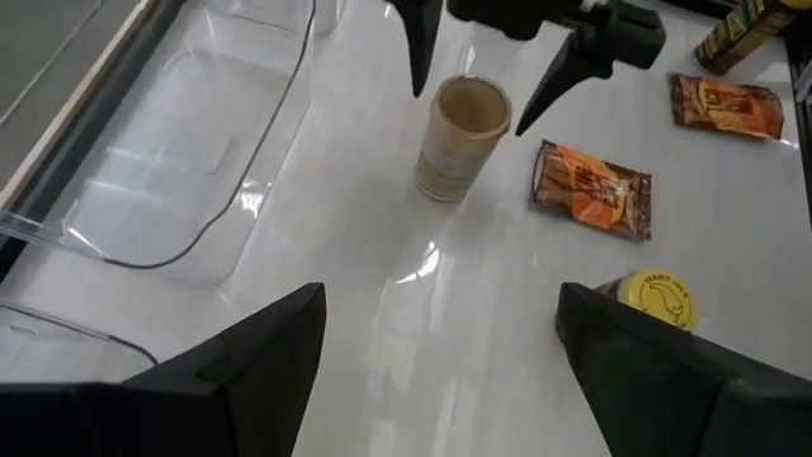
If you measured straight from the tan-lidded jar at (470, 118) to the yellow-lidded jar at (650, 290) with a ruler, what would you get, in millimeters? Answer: 178 mm
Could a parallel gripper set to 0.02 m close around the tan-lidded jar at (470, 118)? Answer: No
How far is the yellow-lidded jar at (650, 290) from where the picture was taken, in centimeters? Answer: 26.8 cm
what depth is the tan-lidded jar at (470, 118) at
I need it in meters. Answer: 0.325 m
